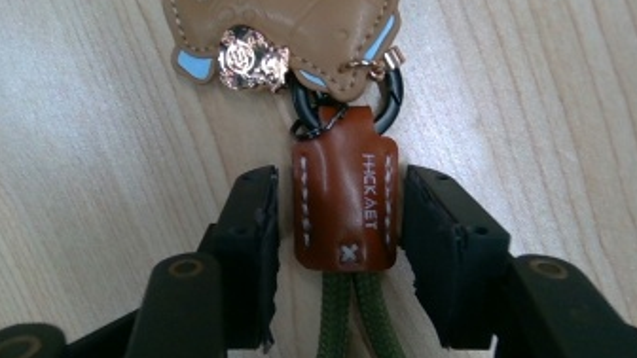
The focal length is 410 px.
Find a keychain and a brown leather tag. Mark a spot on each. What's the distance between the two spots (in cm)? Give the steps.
Keychain: pixel (289, 27), depth: about 9.4 cm
Brown leather tag: pixel (347, 161), depth: about 9.7 cm
Difference across the image: about 3.4 cm
Depth difference = 9.7 - 9.4 = 0.3 cm
Straight-line distance = sqrt(difference across the image^2 + depth difference^2) = sqrt(3.4^2 + 0.3^2) = 3.4 cm
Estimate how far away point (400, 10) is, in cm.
10.6
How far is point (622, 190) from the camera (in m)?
0.11
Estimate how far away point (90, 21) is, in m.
0.11
